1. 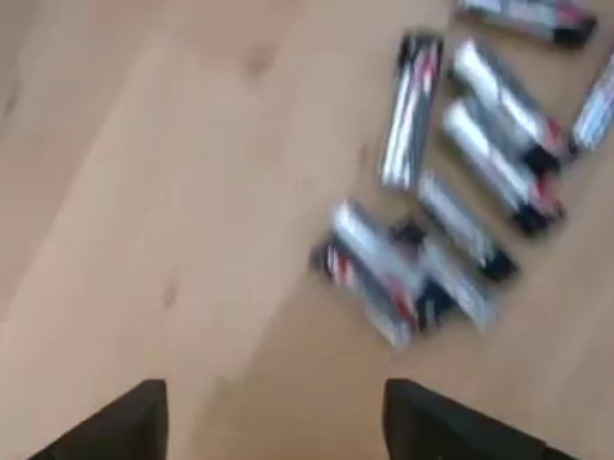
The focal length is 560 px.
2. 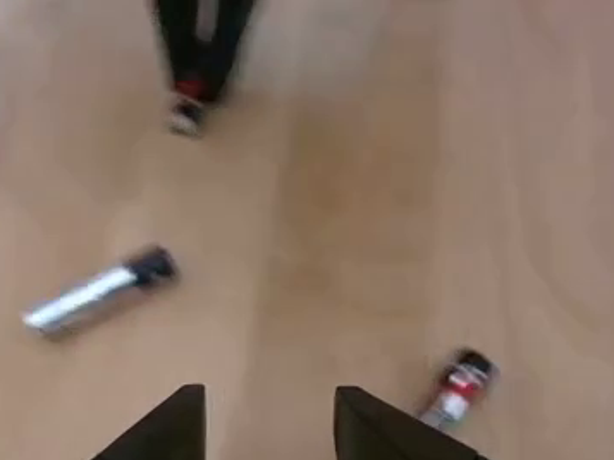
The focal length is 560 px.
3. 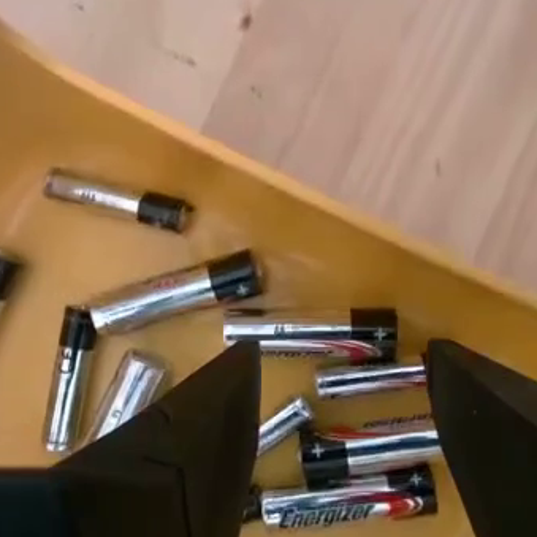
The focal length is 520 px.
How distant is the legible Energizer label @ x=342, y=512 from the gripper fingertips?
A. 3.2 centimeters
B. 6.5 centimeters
B. 6.5 centimeters
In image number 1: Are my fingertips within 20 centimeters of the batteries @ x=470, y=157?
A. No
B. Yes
B. Yes
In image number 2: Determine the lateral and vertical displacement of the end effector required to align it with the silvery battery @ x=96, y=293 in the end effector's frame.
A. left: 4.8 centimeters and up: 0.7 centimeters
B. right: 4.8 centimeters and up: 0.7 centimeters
A. left: 4.8 centimeters and up: 0.7 centimeters
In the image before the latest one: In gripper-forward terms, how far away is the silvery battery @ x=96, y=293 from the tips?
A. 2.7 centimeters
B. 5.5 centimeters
B. 5.5 centimeters
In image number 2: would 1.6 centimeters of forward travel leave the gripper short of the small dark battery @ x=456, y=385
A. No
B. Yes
B. Yes
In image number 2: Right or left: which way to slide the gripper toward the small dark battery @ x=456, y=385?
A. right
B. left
A. right
